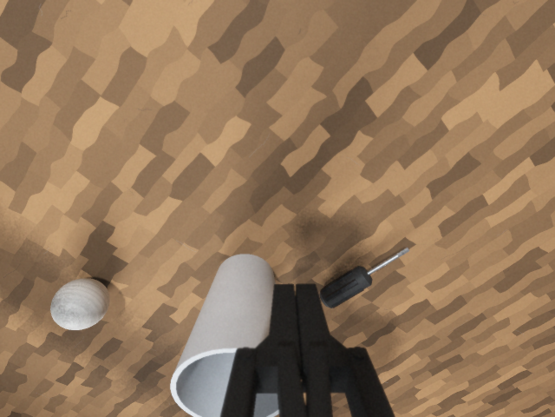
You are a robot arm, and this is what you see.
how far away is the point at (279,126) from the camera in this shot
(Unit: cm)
Its depth is about 19.7 centimeters.

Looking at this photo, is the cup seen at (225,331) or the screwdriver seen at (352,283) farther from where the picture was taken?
The screwdriver.

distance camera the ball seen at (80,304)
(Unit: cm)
It's roughly 21.9 centimeters from the lens.

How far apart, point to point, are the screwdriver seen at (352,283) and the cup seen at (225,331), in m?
Looks like 0.118 meters.

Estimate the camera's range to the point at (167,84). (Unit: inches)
Close to 7.2 inches.

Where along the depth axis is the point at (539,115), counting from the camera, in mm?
The camera is 199 millimeters from the point at (539,115).

